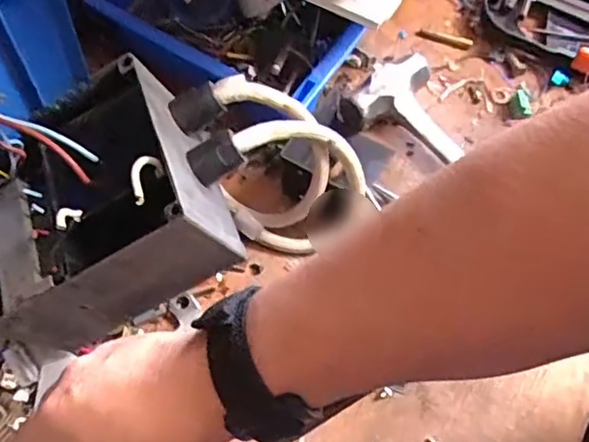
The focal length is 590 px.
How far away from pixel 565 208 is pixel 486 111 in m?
0.409

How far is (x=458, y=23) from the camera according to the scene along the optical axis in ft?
2.009

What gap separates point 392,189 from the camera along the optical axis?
0.533m

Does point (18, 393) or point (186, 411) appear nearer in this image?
point (186, 411)

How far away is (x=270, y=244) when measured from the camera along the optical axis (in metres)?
0.496

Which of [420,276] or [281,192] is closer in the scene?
[420,276]

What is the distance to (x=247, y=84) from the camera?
1.314 feet

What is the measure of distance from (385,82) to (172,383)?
1.203ft

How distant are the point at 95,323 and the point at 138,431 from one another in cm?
14.7

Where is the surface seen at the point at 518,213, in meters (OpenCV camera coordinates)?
(0.075, -0.002, 0.199)

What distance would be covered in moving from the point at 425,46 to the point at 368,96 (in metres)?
0.114

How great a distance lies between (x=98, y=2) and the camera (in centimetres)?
49.2

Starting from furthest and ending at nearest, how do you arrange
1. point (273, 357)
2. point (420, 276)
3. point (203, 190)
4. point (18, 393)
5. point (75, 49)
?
1. point (75, 49)
2. point (18, 393)
3. point (203, 190)
4. point (273, 357)
5. point (420, 276)

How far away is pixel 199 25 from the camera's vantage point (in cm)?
49.9

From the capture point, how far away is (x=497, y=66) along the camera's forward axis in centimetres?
58.9

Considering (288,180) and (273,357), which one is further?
(288,180)

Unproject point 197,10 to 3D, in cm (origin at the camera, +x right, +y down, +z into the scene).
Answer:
(-8.0, -17.3, 49.2)

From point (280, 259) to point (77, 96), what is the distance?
8.03 inches

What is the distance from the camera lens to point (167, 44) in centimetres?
48.0

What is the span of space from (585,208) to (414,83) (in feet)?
1.283

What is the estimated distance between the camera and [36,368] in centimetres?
42.4

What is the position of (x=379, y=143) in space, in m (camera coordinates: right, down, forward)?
(0.077, -0.071, 0.541)

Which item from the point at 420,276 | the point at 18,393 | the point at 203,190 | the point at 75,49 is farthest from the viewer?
the point at 75,49
